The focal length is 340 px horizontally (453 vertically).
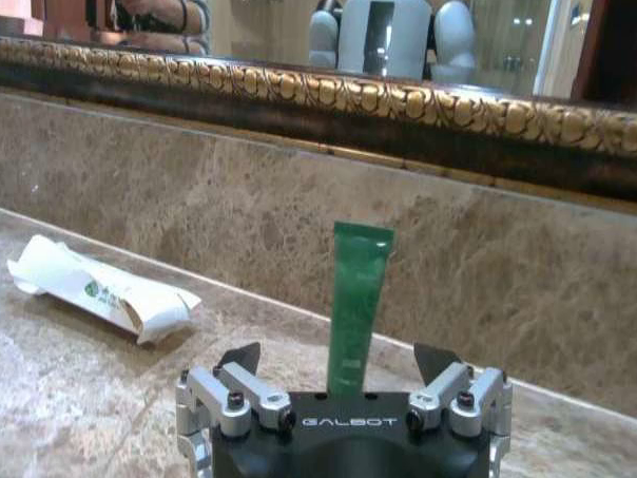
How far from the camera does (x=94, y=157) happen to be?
0.425m

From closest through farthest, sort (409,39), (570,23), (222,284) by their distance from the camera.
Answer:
1. (222,284)
2. (409,39)
3. (570,23)

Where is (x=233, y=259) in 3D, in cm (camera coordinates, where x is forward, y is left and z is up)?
(37.7, 9.2, -1.7)

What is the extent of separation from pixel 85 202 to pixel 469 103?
44.8 centimetres

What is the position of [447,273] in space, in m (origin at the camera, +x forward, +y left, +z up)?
(0.308, -0.116, -0.023)

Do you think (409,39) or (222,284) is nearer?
(222,284)

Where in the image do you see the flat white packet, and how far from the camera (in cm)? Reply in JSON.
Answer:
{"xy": [102, 288], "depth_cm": 26.4}

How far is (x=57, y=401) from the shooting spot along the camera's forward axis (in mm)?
209

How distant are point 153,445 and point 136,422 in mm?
20

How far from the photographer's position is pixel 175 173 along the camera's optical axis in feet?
1.276

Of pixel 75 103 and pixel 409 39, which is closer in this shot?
pixel 75 103

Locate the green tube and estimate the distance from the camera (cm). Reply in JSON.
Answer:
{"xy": [358, 300], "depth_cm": 21.4}

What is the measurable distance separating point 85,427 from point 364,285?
0.172 m

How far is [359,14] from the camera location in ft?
3.449

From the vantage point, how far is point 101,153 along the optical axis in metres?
0.421

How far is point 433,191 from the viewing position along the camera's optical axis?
0.304m

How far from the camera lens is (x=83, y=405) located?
20.9cm

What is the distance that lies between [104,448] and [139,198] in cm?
27.1

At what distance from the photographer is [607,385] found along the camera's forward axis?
0.278m
